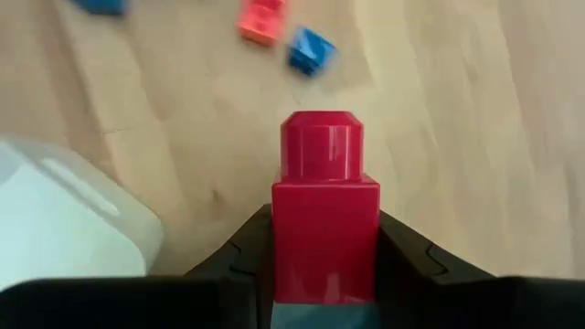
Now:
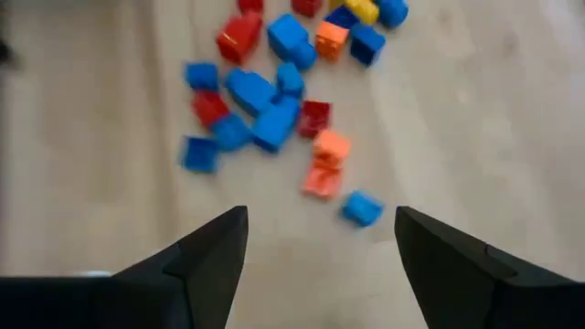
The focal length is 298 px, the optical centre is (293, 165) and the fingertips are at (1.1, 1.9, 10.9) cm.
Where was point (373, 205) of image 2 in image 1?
[327, 44]
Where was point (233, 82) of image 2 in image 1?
out of view
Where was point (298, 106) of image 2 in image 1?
out of view
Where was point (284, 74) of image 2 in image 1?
out of view
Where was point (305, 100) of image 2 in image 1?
out of view
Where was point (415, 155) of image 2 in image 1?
out of view
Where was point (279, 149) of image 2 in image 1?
out of view
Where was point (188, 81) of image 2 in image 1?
out of view
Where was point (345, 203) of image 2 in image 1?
[293, 44]
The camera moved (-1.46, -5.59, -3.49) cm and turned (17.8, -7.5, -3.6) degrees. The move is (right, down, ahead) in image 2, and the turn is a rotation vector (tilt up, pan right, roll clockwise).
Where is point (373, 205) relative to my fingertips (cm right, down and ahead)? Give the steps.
In image 1: (327, 44)
Lens distortion: small
Without the rotation = (327, 44) rotated by (-17.8, 7.5, 3.6) degrees = (368, 144)
Parallax in y = 144 − 205 = -61 px
Pixels from centre = 144 − 165 = -21 px
Depth = (focal length × move down − pixels from centre × move ahead) ÷ parallax = (298 × (-5.59) − (-21) × (-3.49)) ÷ (-61) = (-1665.82 − 73.29) ÷ (-61) = -1739.11 ÷ (-61) = 28.5 cm
Right of the camera = (x − centre x) × depth ÷ focal length = (373 − 293) × 28.5 ÷ 298 = 7.7 cm
Down from the camera = (y − centre y) × depth ÷ focal length = (205 − 165) × 28.5 ÷ 298 = 3.8 cm
From the fingertips = (right, down, depth) − fingertips = (7.7, 3.8, 28.5) − (1.1, 1.9, 10.9) = (6.6, 1.9, 17.6) cm
Between the fingers? no
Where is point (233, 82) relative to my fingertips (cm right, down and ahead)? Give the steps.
In image 1: out of view, so can't triangulate
Depth ≈ 31.1 cm
Right of the camera = (x − centre x) × depth ÷ focal length = (233 − 293) × 31.1 ÷ 298 = -6.3 cm
Down from the camera = (y − centre y) × depth ÷ focal length = (82 − 165) × 31.1 ÷ 298 = -8.7 cm
From the fingertips = (right, down, depth) − fingertips = (-6.3, -8.7, 31.1) − (1.1, 1.9, 10.9) = (-7.4, -10.6, 20.2) cm
Between the fingers? no
